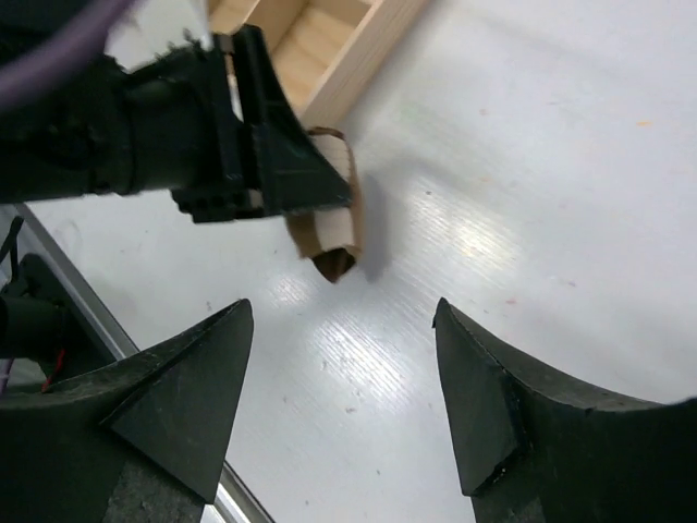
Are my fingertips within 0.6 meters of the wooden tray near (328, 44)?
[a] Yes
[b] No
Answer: a
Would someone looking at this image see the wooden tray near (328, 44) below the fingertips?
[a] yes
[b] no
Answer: b
